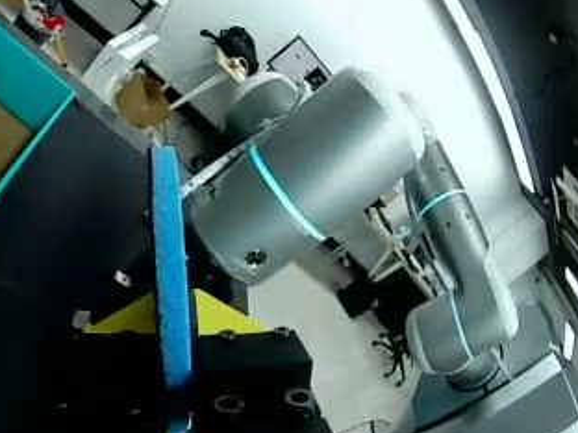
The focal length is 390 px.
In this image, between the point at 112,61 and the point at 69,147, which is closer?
the point at 69,147

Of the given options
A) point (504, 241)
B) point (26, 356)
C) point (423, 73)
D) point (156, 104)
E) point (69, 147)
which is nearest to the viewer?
point (26, 356)

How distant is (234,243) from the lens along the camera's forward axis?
0.968 ft

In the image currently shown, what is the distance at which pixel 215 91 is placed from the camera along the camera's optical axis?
3.227 metres

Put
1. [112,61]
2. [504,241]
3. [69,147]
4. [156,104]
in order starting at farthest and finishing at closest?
[504,241] → [156,104] → [112,61] → [69,147]

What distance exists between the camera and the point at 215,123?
342.1 centimetres

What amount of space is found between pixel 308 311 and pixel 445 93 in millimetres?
2385

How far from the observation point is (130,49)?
2189 millimetres

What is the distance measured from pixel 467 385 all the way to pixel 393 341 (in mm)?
3877

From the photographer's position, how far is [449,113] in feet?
12.082

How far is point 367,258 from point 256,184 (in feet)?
15.179

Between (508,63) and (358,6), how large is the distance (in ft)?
5.107

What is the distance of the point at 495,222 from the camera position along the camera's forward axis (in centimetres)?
488.0

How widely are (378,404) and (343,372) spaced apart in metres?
0.666

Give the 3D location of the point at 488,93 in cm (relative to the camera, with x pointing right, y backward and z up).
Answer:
(217.6, -361.9, 113.3)

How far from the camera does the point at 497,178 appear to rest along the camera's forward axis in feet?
14.405

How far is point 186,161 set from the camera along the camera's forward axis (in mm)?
2928

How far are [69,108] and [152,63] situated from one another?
2.390 m

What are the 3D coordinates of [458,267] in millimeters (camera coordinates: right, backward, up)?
(270, -575, -88)

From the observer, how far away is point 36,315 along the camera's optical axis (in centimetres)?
47.7

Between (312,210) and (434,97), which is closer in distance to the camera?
(312,210)

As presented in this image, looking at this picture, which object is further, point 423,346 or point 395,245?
point 395,245

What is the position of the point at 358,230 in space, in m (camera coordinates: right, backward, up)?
(0.803, -4.470, -0.175)
